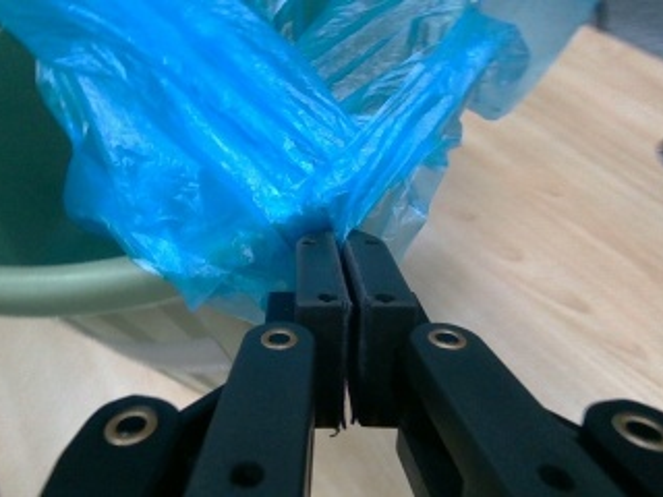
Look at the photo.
Q: Compute the depth of the bag at pixel (247,133) in camera coordinates. Answer in cm.
A: 12.0 cm
Q: Which is closer: the spot at pixel (282,319), the spot at pixel (98,54)?
A: The spot at pixel (282,319)
Q: closest to cam between the spot at pixel (262,245) and the spot at pixel (307,332)?
A: The spot at pixel (307,332)
Q: hey which is further back, the spot at pixel (340,299) or the spot at pixel (187,189)
A: The spot at pixel (187,189)
